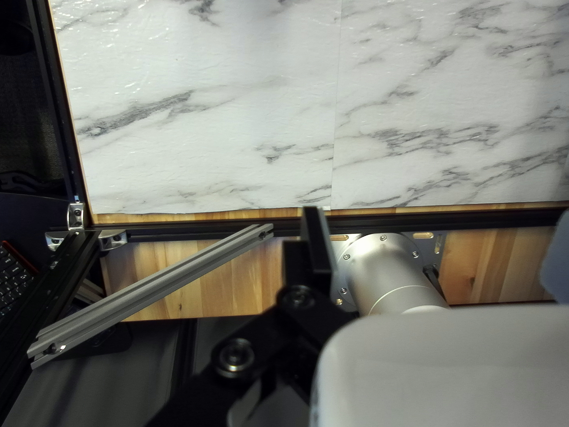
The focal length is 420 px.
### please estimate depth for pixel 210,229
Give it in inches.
21.2 in.

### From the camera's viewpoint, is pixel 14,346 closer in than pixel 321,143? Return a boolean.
True

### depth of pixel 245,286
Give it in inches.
23.4 in.

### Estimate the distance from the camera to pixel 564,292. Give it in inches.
5.6 in.

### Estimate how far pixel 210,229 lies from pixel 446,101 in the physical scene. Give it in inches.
13.0 in.

